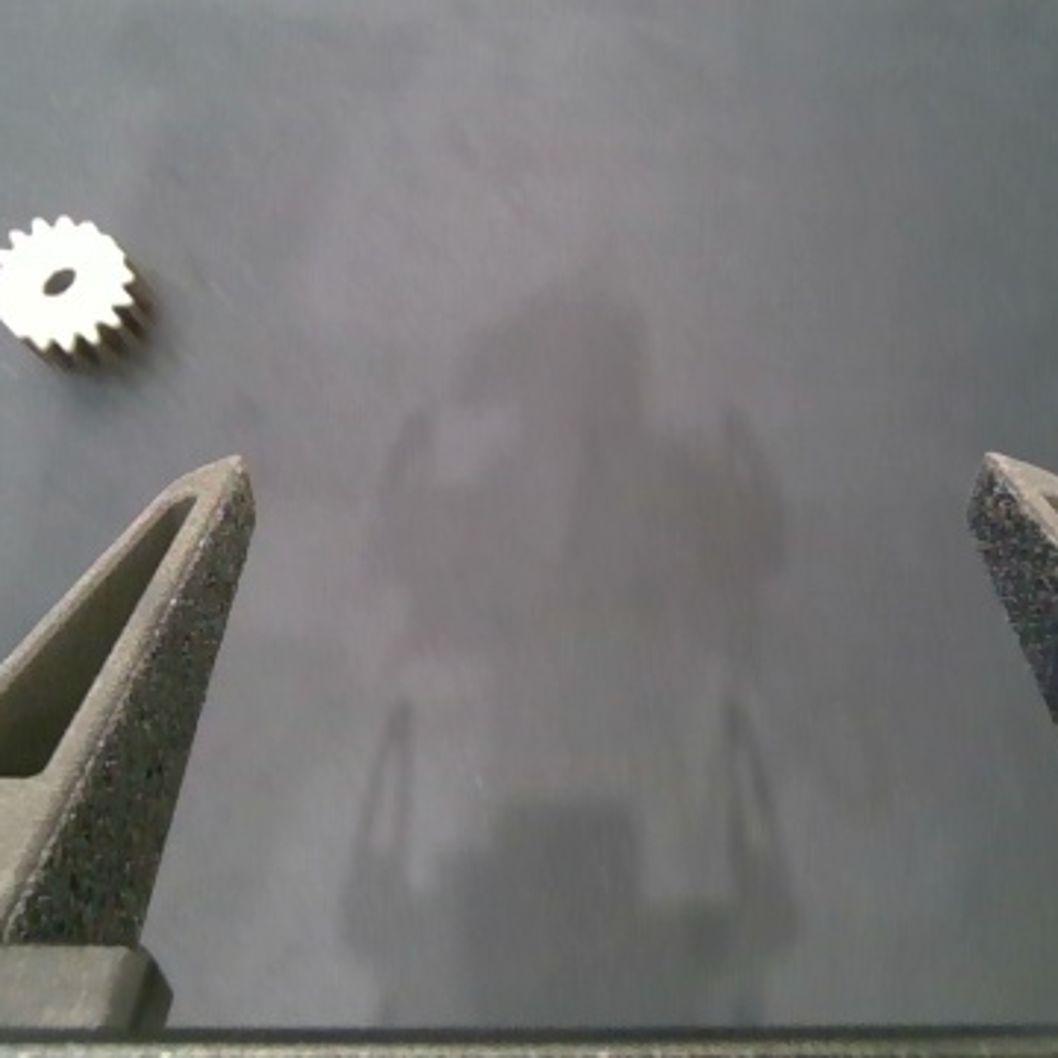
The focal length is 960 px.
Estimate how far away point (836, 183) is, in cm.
33.3
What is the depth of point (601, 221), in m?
0.327
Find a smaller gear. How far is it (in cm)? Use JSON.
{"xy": [72, 307], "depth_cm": 29.0}
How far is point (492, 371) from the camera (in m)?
0.313
